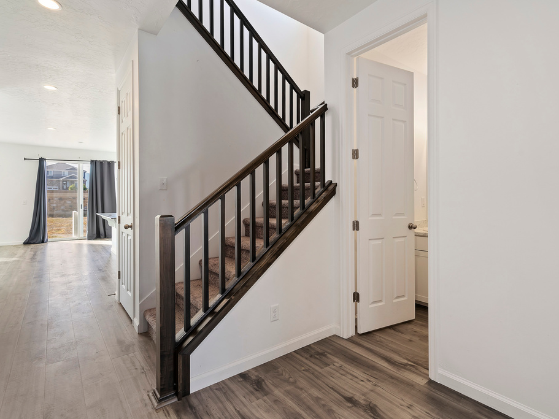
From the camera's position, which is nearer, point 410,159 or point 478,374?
point 478,374

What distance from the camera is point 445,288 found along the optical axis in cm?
175

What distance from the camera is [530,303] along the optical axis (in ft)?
4.68

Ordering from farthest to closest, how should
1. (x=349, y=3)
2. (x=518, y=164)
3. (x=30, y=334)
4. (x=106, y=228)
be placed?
1. (x=106, y=228)
2. (x=30, y=334)
3. (x=349, y=3)
4. (x=518, y=164)

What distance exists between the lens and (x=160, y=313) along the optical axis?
167 cm

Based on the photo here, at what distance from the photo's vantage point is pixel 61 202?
8.11 metres

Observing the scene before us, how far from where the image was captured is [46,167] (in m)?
7.84

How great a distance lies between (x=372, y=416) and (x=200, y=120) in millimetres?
2585

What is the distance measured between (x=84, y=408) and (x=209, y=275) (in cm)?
123

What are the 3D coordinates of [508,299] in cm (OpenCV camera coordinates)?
(113, 44, 150)

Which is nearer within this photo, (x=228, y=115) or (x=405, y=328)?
(x=405, y=328)

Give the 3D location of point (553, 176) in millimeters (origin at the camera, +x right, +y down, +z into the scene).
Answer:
(1214, -147, 1346)

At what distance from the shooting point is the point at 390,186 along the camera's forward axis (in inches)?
100

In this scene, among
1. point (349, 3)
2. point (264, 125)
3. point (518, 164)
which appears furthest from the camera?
point (264, 125)

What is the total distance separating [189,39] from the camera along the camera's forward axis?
2835 millimetres

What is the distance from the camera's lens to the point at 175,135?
8.90ft

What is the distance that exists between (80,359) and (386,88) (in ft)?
9.95

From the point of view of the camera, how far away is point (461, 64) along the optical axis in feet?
5.42

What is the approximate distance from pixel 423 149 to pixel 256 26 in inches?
107

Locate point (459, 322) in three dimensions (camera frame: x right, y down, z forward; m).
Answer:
(1.00, 0.63, 1.69)

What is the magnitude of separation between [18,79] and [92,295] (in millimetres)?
2558

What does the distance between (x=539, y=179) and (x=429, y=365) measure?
1191 mm
